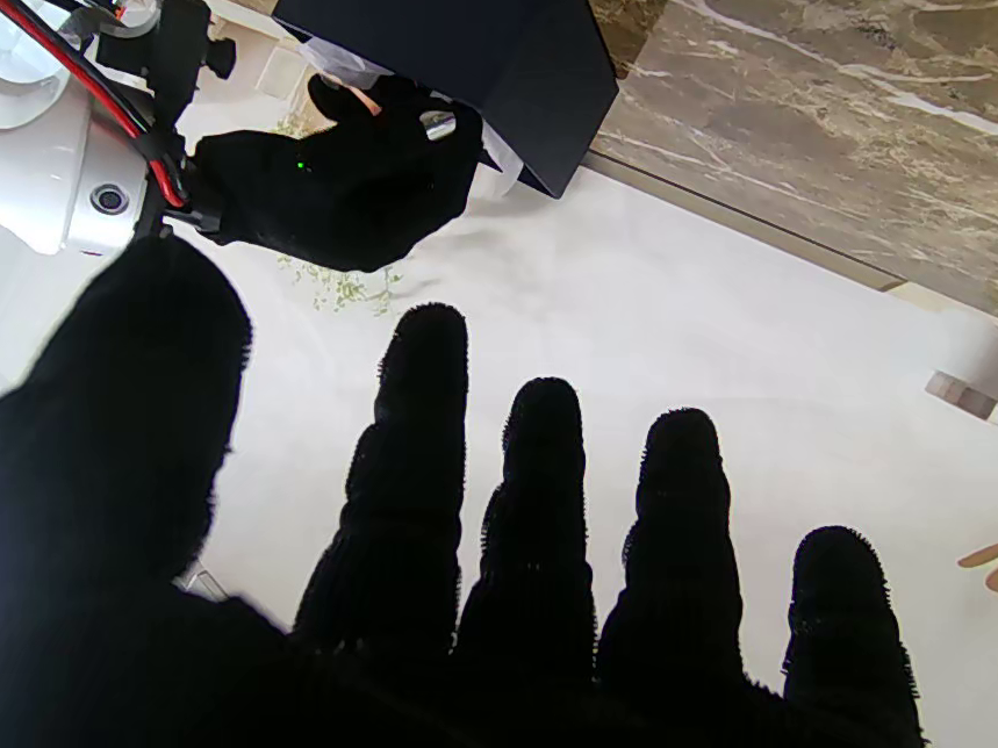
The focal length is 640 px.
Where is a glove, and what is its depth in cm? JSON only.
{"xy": [338, 194], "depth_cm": 29.6}
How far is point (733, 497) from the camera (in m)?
0.547
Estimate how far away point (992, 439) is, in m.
0.475
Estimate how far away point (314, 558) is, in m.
0.727
